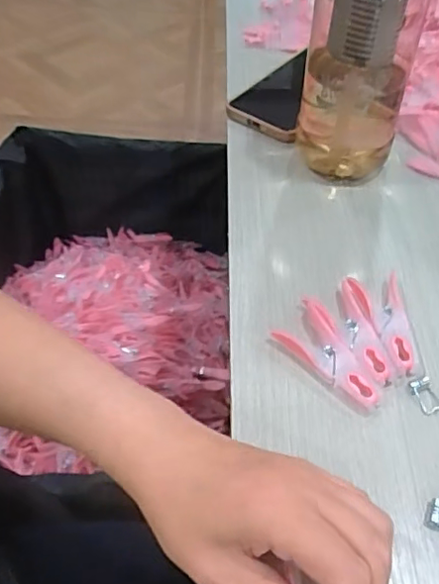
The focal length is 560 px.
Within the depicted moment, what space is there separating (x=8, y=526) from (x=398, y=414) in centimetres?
35.8

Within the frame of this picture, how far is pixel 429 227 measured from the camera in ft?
1.429

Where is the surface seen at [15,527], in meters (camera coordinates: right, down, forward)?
(-0.174, 0.204, 0.504)

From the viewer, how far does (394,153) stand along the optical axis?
0.490 metres

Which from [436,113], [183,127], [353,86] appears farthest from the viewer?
[183,127]

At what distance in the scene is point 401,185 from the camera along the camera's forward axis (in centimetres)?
46.7

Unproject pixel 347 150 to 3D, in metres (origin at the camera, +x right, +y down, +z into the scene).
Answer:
(0.111, -0.121, 0.478)

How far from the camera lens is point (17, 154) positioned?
3.357 feet

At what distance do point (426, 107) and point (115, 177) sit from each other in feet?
2.429

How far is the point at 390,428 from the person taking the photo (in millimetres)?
323

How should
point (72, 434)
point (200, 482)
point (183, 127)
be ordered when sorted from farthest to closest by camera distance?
point (183, 127), point (72, 434), point (200, 482)

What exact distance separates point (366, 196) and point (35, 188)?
0.870 m

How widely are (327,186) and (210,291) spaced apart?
58.8 centimetres

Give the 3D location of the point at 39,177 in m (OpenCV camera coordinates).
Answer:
(-0.343, -0.220, 1.151)

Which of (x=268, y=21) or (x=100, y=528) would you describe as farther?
(x=268, y=21)

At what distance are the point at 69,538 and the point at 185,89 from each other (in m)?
1.625

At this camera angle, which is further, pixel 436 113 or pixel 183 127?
pixel 183 127

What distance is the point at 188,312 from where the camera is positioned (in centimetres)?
85.1

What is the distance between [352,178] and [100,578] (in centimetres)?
38.4

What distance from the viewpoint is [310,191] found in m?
0.464

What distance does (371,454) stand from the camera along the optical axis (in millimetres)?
314

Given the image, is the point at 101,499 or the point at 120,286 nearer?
the point at 101,499

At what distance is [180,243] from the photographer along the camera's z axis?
1202mm
